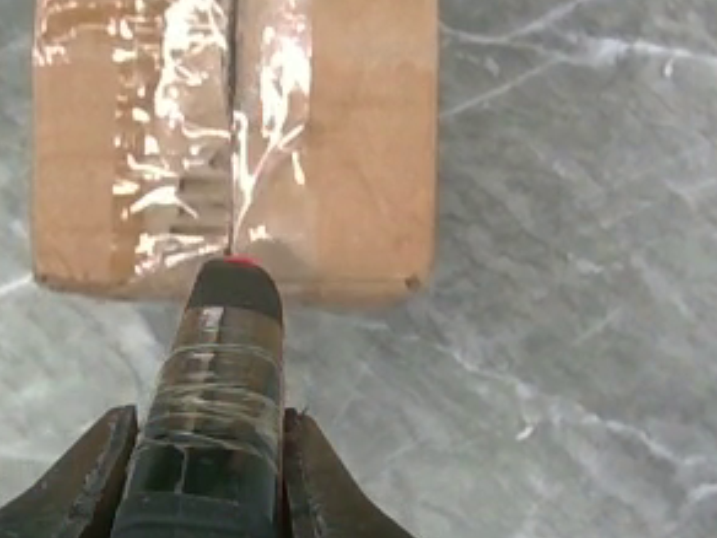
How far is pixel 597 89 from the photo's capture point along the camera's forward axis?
48.2cm

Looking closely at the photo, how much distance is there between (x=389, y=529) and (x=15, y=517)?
0.039m

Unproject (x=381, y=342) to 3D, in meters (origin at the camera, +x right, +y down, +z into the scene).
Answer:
(0.010, 0.036, 0.466)

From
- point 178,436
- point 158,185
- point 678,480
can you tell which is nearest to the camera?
point 178,436

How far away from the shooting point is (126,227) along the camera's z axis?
23.4 cm

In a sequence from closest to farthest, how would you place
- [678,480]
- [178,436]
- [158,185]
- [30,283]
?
1. [178,436]
2. [158,185]
3. [30,283]
4. [678,480]

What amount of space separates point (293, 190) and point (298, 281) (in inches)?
0.89

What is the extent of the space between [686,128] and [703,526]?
0.628 ft

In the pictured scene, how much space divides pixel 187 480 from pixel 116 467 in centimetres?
1.4

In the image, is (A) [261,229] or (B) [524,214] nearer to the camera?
(A) [261,229]

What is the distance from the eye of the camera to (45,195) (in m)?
0.232

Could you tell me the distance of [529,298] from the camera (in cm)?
47.5

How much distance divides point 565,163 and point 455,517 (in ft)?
0.581

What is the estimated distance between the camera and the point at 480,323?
0.471m

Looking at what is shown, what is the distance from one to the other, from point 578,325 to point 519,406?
4.8 centimetres

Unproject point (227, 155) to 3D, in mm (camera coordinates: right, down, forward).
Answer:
(-33, -28, 238)

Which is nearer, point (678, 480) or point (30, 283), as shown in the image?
point (30, 283)

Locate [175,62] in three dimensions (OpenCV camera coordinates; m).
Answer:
(-0.045, -0.051, 0.237)

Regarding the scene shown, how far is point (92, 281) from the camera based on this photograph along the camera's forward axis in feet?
0.768

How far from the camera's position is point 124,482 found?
11.3 centimetres

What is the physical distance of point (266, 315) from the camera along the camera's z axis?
0.541 ft

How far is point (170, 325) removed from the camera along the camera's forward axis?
1.491 feet

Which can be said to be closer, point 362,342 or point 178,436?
point 178,436
